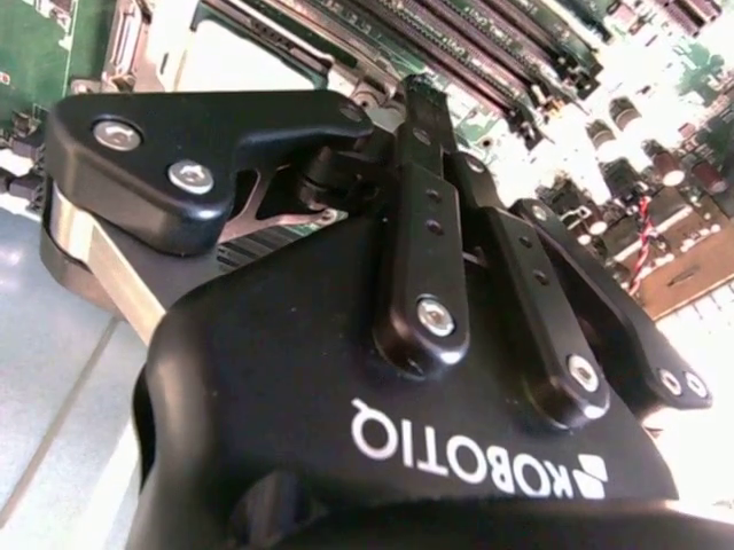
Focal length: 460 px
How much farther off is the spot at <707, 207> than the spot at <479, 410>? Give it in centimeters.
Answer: 10.0 centimetres
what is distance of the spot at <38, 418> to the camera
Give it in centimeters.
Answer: 14.8 centimetres
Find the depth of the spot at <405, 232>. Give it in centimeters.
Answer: 7.8 centimetres
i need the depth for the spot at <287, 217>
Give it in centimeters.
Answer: 10.6 centimetres
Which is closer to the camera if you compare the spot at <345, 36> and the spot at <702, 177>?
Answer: the spot at <345, 36>
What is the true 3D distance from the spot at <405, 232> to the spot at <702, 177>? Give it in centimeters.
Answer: 13.9 centimetres
